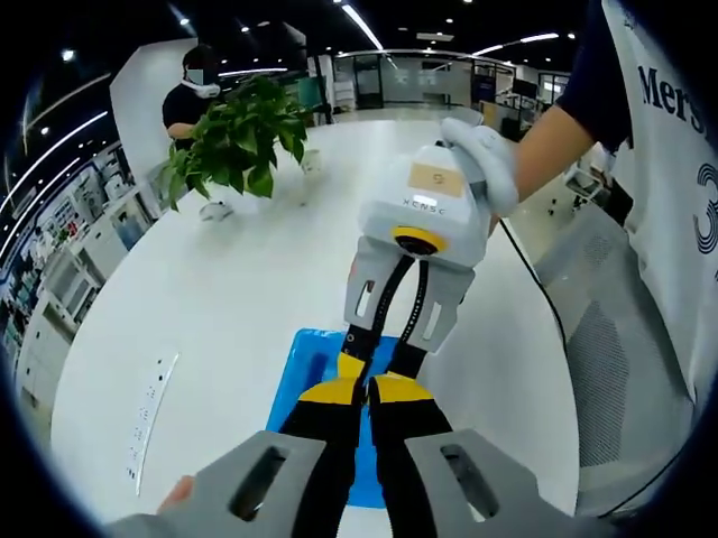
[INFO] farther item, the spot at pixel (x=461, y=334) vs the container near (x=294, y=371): The spot at pixel (x=461, y=334).
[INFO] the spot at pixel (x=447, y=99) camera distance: 4.774 m.
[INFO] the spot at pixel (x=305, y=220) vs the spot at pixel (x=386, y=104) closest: The spot at pixel (x=305, y=220).
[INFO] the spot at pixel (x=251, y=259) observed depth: 0.424 m.
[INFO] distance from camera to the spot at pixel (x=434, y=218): 0.101 m.
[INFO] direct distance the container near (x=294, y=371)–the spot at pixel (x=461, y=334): 0.206 m.
